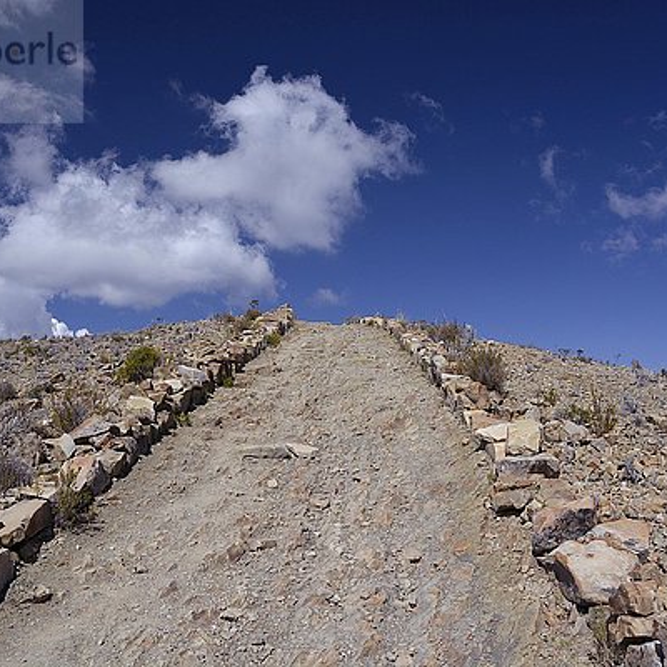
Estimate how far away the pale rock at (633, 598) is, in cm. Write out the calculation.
Endpoints: (609, 599), (656, 599)
True span ≈ 34.2 cm
Span in pixels = 656 - 609 = 47 px
Focal length ≈ 680 px
Depth = focal length · true span / span in pixels = 680 · 34.2 / 47 = 494.8 cm
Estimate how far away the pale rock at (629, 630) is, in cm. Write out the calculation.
Endpoints: (609, 630), (656, 630)
True span ≈ 33.5 cm
Span in pixels = 656 - 609 = 47 px
Depth = focal length · true span / span in pixels = 680 · 33.5 / 47 = 484.7 cm
